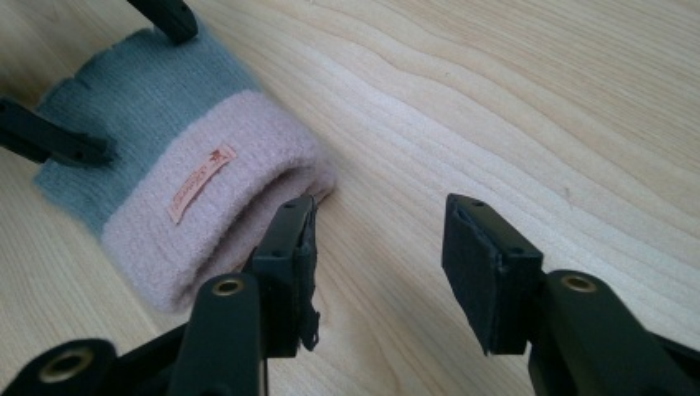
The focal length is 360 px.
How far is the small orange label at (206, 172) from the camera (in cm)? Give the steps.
Physical size ≈ 3.1 cm
Edges: (170, 214), (229, 147)
Size in the image = sqrt((229 - 170)^2 + (214 - 147)^2) = 89 px
Depth = focal length * physical size / size in the image = 360 * 3.1 / 89 = 12.5 cm
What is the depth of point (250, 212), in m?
0.134
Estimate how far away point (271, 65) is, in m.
0.191
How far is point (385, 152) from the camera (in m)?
0.162
